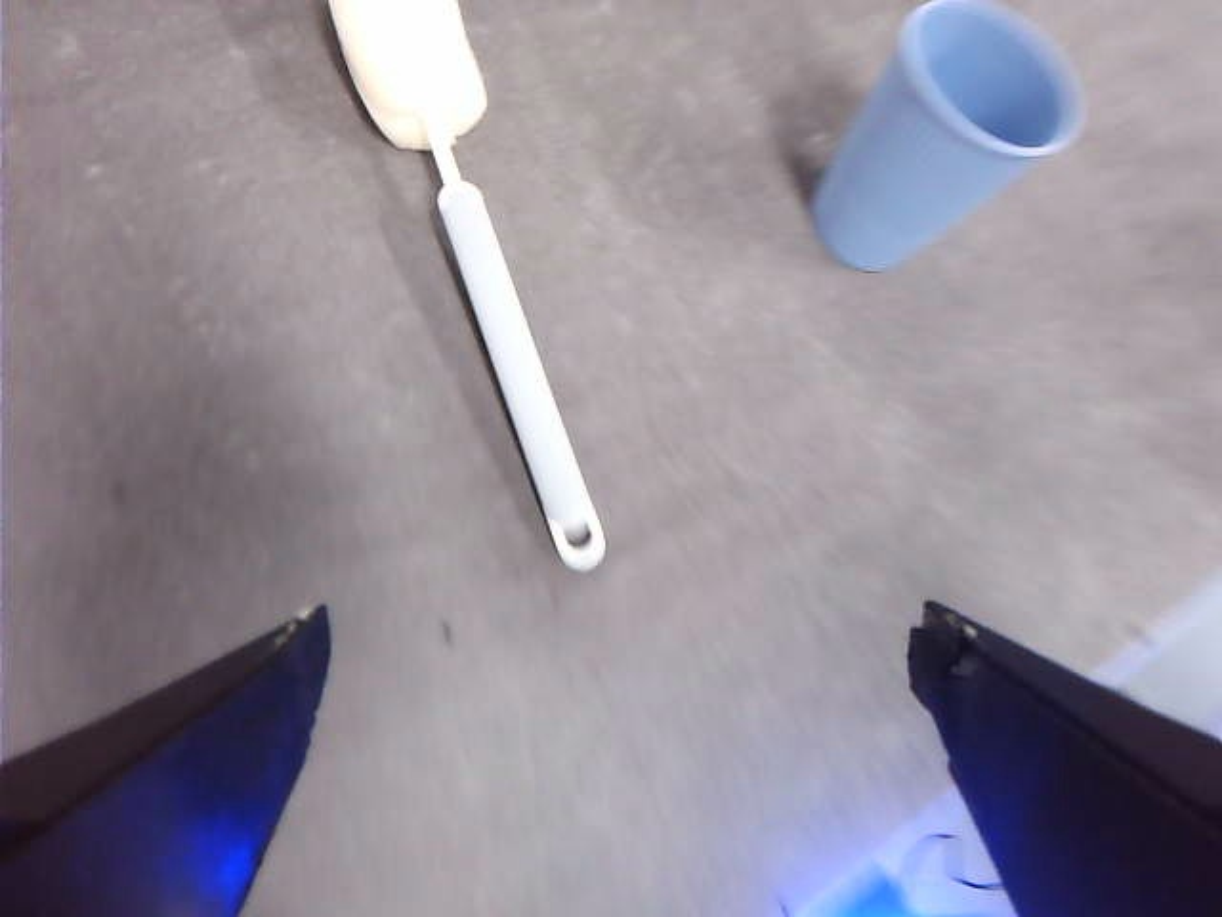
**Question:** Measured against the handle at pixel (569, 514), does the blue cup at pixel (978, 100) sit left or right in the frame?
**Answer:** right

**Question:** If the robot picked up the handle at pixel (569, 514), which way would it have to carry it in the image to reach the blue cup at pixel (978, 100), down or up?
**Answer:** up

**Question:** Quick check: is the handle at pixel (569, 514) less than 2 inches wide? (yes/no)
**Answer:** Yes

